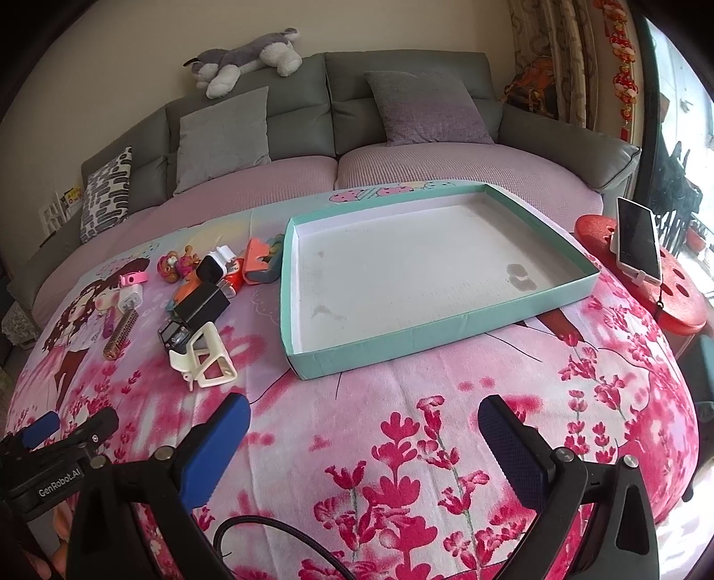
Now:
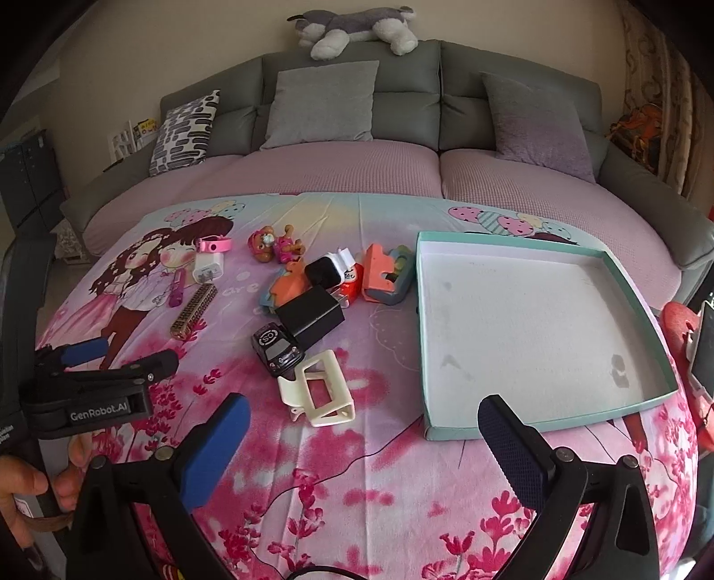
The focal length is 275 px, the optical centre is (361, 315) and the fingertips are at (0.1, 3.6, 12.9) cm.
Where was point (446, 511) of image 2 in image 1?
[329, 443]
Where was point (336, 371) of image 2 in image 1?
[213, 336]
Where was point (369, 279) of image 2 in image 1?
[246, 265]
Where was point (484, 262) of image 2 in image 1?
[358, 226]
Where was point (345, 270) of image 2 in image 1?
[226, 263]
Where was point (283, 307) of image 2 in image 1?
[179, 304]
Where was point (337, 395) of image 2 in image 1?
[211, 351]
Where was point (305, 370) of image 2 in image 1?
[193, 344]
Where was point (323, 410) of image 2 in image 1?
[202, 367]
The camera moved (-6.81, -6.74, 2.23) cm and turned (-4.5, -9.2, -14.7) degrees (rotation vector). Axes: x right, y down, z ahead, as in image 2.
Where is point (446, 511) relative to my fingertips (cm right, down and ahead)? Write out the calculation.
Match in image 1: (329, 443)
Lens distortion: too large to triangulate
Depth by eye ≈ 14.2 cm
Right of the camera ≈ 5.6 cm
Down from the camera ≈ 13.0 cm
From the fingertips = (right, down, depth) - fingertips = (5.6, 13.0, 14.2) - (0.1, 3.6, 12.9) = (5.5, 9.4, 1.3) cm
Would closing now pinch that exact spot? no
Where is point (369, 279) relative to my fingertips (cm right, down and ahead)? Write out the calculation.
Match in image 1: (246, 265)
Lens distortion: too large to triangulate
Depth by eye ≈ 26.9 cm
Right of the camera = (x - centre x) * depth / focal length = (369 - 361) * 26.9 / 275 = 0.8 cm
Down from the camera = (y - centre y) * depth / focal length = (279 - 315) * 26.9 / 275 = -3.5 cm
From the fingertips = (right, down, depth) - fingertips = (0.8, -3.5, 26.9) - (0.1, 3.6, 12.9) = (0.7, -7.1, 14.0) cm
Would closing now pinch that exact spot? no
